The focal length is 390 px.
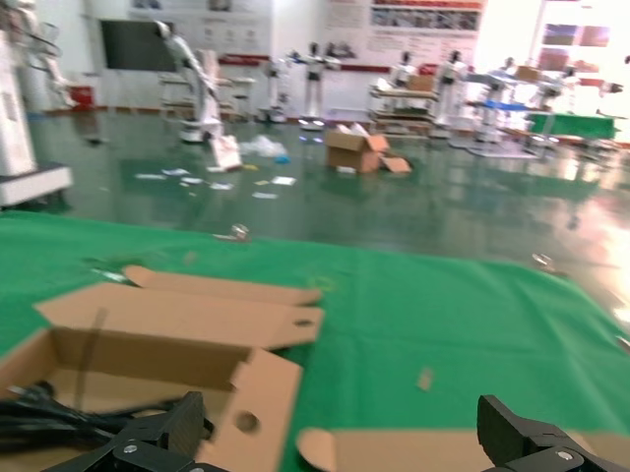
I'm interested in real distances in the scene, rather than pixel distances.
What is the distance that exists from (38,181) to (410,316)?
9.717 ft

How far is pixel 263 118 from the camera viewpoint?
6081 mm

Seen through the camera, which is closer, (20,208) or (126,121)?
(20,208)

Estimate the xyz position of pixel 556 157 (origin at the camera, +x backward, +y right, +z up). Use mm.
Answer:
(-4854, 3044, 1027)

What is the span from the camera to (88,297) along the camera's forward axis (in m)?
0.486

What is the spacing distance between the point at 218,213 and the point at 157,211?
0.455m

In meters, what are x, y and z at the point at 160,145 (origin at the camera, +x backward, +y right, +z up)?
(-4.731, -1.923, 1.153)

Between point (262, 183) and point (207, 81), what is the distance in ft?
7.300

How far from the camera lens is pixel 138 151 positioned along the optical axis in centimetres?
437.2

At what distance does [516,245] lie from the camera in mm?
2625

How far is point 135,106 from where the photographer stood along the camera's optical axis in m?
6.185

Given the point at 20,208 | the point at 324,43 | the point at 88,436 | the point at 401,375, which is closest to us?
the point at 88,436

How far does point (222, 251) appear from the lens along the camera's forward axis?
71.3 centimetres

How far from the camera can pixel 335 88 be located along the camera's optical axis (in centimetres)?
583.6

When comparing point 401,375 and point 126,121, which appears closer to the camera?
point 401,375

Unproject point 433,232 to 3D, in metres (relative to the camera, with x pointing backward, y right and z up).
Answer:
(-2.797, 0.844, 0.043)

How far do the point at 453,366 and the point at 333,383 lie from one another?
151 mm

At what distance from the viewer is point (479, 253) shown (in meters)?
2.524

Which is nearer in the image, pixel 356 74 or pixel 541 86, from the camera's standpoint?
pixel 541 86

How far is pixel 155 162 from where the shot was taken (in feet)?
13.243

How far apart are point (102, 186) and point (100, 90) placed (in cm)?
384.1

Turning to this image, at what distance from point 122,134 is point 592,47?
610.5 centimetres

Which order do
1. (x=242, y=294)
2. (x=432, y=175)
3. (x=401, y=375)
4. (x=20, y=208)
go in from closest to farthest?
1. (x=401, y=375)
2. (x=242, y=294)
3. (x=20, y=208)
4. (x=432, y=175)
